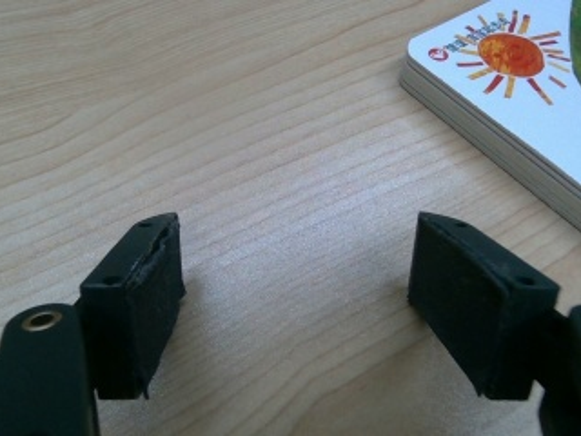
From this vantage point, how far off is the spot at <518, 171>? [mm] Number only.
130
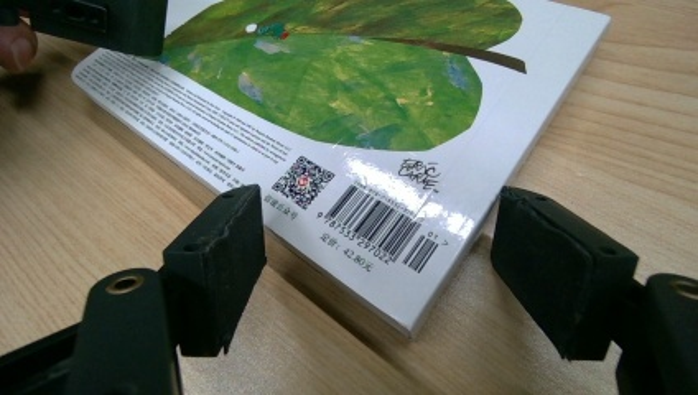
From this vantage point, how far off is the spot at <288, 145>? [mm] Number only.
113
